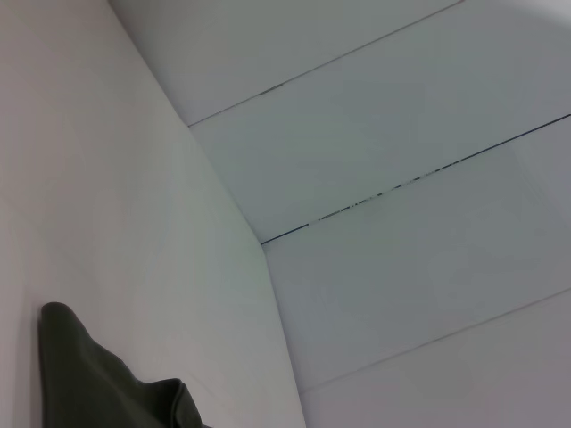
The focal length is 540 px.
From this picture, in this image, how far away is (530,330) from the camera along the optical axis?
0.93 m

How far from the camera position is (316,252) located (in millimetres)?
1205

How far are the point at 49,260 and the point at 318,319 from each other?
2.549 feet

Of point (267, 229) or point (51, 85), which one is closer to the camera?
point (51, 85)

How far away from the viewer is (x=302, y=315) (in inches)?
44.24

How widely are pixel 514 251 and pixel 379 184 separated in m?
0.31

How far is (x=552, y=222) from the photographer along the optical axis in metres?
1.03

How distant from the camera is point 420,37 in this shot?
953 millimetres

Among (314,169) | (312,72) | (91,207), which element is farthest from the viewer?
(314,169)

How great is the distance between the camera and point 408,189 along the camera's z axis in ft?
3.96

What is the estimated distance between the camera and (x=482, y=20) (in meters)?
0.95

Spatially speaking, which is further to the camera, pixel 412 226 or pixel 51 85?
pixel 412 226

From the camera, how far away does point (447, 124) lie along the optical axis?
110.3 centimetres

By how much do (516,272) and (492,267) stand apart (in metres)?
0.04

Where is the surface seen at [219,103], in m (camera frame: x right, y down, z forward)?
(-0.107, -0.204, 0.973)

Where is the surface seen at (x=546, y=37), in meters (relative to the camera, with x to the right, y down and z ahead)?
(0.488, -0.329, 1.004)

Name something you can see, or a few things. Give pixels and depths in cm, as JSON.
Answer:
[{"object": "shirt", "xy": [99, 388], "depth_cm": 36.2}]

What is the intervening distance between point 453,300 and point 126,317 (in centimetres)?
71.4
